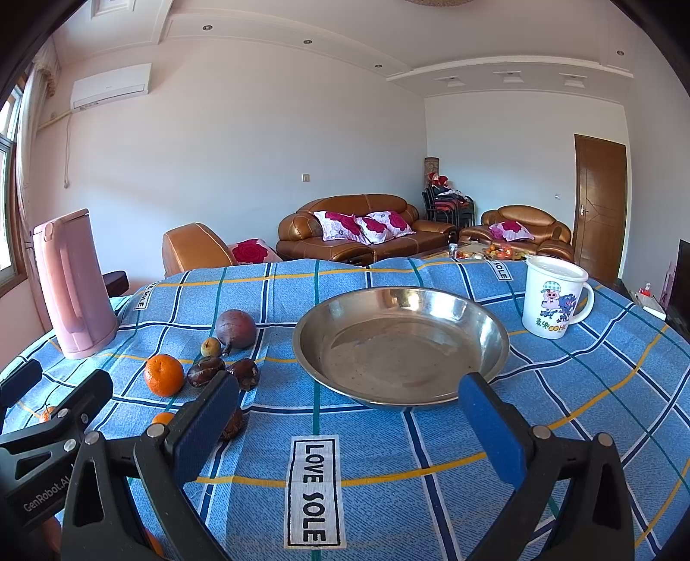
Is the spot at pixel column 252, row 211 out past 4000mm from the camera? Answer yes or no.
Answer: no
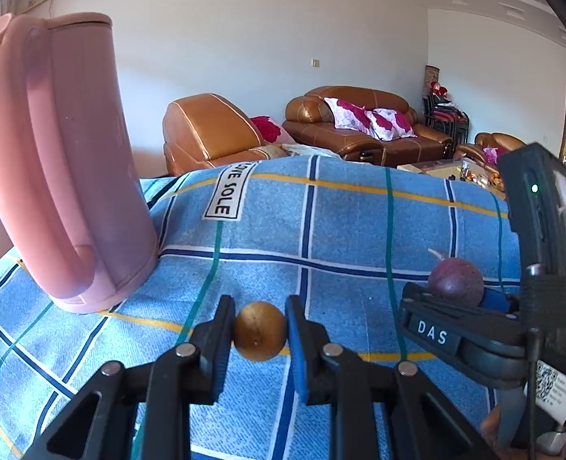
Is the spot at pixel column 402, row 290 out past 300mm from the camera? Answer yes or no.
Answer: no
